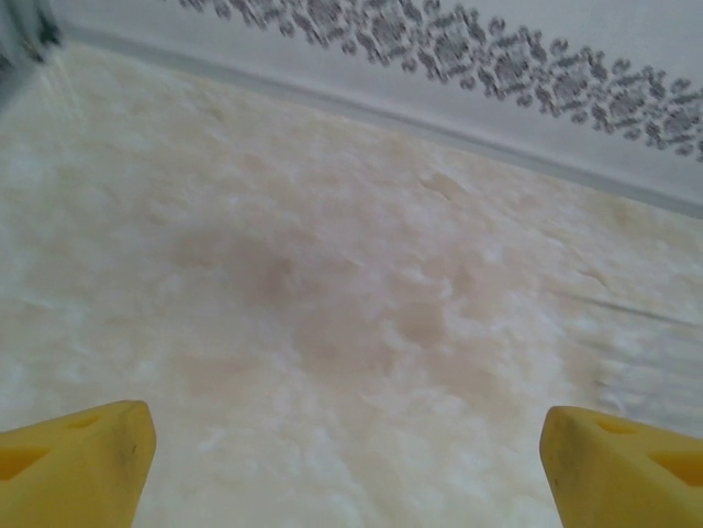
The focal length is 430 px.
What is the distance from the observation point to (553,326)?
0.342 meters

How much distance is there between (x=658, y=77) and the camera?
38.9cm

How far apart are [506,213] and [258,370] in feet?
0.868

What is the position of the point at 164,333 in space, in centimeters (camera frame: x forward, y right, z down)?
(27.3, -11.4, 4.2)

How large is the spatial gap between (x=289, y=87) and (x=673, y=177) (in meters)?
0.422

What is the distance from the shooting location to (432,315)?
1.060 feet

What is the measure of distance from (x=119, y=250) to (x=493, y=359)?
0.276 m

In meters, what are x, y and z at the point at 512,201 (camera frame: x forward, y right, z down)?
(0.408, 0.159, -0.062)

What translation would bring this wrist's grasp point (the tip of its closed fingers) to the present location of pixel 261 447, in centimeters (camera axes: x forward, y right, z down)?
(15.8, -4.9, 7.0)

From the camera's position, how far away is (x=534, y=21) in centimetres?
36.8

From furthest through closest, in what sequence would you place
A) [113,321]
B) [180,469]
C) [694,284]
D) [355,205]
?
[694,284], [355,205], [113,321], [180,469]

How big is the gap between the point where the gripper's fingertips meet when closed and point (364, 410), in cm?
19.0

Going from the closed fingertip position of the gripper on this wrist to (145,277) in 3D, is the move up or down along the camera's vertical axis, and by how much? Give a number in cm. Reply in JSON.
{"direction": "up", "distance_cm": 2.8}

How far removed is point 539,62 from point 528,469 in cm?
34.5

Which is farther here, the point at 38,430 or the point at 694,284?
the point at 694,284

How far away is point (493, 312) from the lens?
0.336 m

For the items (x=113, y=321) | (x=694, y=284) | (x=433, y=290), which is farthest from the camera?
(x=694, y=284)

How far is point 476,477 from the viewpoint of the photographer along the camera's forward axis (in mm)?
268

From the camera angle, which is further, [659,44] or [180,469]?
[659,44]

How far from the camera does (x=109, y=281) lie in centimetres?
28.3

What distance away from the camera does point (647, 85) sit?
39.6 centimetres

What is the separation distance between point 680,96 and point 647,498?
47.3cm

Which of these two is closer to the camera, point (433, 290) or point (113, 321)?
point (113, 321)

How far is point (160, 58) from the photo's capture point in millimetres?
413

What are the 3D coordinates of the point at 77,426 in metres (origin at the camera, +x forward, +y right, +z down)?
(0.079, -0.049, 0.029)

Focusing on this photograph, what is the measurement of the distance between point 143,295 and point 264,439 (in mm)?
122

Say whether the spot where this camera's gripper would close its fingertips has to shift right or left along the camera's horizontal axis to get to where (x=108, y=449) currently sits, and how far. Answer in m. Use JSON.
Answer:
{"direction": "left", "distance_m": 0.044}
